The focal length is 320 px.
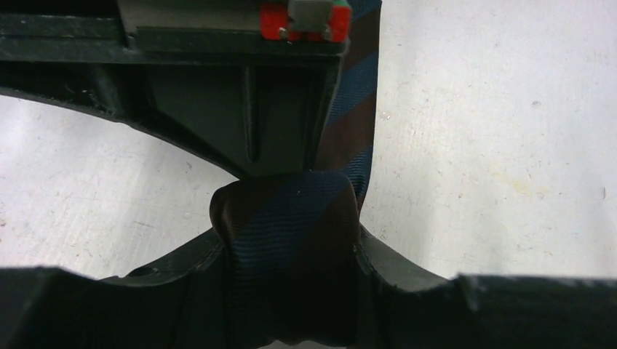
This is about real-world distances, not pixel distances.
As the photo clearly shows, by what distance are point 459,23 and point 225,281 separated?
20.1 cm

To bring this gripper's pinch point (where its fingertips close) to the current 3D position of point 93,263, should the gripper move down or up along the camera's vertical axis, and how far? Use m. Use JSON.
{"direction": "down", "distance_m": 0.023}

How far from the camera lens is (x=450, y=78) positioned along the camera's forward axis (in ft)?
0.591

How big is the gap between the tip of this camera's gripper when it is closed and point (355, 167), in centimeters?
3.6

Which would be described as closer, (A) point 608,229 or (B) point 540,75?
(A) point 608,229

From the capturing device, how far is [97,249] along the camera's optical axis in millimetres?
149

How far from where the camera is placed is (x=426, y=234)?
0.506ft

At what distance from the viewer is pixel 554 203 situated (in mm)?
160

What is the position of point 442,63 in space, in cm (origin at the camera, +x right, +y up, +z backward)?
(8.0, 6.7, -18.3)

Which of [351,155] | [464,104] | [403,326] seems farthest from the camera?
[464,104]

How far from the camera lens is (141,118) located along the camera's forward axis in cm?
9.4

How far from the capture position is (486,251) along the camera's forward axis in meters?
0.152

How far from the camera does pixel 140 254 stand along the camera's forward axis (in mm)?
148

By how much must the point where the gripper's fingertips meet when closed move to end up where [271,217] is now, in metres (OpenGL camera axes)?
(-0.006, 0.004, 0.047)

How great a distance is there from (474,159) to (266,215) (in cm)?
12.2

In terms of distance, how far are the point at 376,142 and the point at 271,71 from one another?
91mm

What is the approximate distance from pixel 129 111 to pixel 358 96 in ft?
0.324

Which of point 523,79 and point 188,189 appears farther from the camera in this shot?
point 523,79

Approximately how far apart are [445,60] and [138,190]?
7.25 inches

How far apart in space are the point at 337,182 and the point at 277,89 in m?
0.037

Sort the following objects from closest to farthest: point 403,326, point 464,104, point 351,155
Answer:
point 403,326 → point 351,155 → point 464,104

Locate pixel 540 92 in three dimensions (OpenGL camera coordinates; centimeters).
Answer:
(13.4, 4.9, -17.9)

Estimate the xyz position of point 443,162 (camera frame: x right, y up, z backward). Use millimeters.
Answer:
(72, 8, -165)

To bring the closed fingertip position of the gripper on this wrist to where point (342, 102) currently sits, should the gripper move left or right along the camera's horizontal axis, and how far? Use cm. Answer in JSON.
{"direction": "right", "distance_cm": 2.2}

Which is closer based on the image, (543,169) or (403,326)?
(403,326)

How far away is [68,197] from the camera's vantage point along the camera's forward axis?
0.155m

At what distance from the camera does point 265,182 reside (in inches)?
4.23
